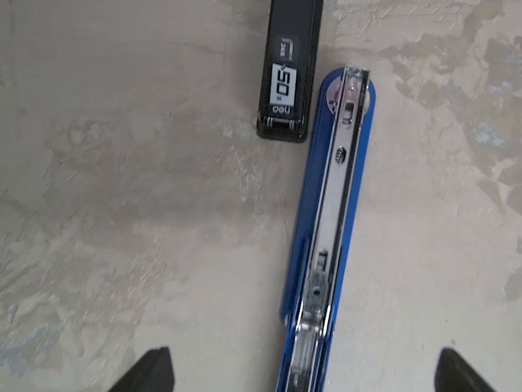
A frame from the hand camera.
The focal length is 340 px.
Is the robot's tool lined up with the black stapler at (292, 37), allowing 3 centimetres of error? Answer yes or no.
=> no
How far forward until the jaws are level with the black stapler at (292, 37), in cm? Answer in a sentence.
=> Along the gripper's pointing direction, the black stapler at (292, 37) lies ahead of the fingertips by 13.5 centimetres.
